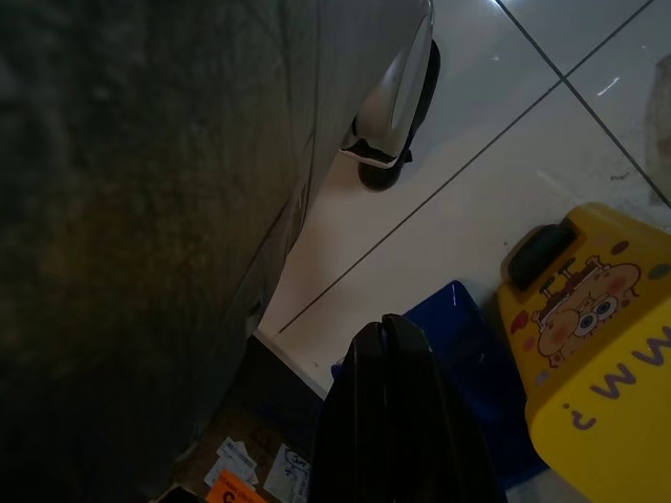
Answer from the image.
Operator: Distance from camera to pixel (168, 254): does it exceed 20 cm? Write 1 for yes and 0 for no.
Robot: 0
Operator: Which is the closer of the two, pixel (529, 208) or pixel (129, 304)?
Robot: Pixel (129, 304) is nearer the lens.
Operator: Can you tell if pixel (634, 366) is closer to the camera than pixel (230, 457)? Write 1 for yes and 0 for no.
Robot: 1
Operator: I want to know how far pixel (34, 481) is from the camera. [centimeters]
Robot: The depth is 7.8 cm.
Operator: From this vantage point, how far off is pixel (543, 434) (centimeters)?
Robot: I'd say 39.0 cm.
